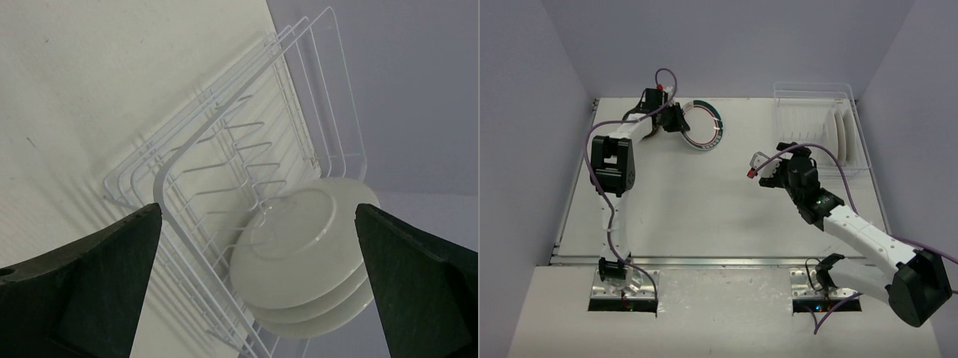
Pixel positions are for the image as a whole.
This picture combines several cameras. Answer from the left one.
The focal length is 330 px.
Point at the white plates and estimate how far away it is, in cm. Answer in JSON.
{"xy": [301, 262], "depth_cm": 33.9}
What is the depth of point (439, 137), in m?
0.565
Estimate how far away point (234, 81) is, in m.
0.458
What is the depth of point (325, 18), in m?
0.517
